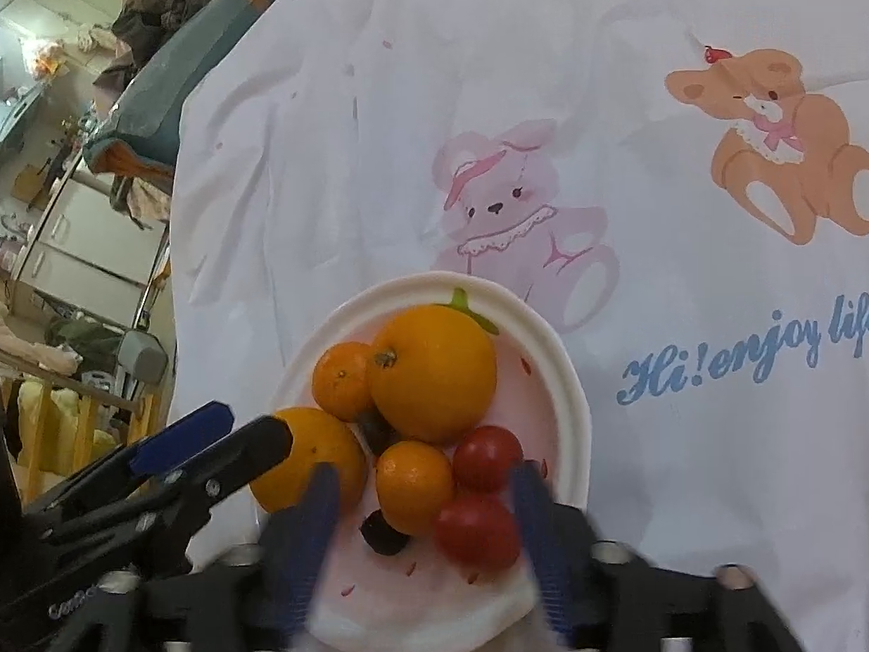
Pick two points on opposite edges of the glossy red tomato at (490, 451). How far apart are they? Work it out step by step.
True size: about 2.9 cm
Edge pixels: (468, 488), (505, 428)
Apparent size = sqrt((505 - 468)^2 + (488 - 428)^2) = 70 px
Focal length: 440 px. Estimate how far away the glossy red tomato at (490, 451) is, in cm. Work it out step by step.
Distance from the camera = focal length * true size / apparent size = 440 * 2.9 / 70 = 18.2 cm
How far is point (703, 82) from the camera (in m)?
0.164
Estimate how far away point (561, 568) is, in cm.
7.0
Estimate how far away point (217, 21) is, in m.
0.456
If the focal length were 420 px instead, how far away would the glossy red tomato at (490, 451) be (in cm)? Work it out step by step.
Distance from the camera = focal length * true size / apparent size = 420 * 2.9 / 70 = 17.4 cm
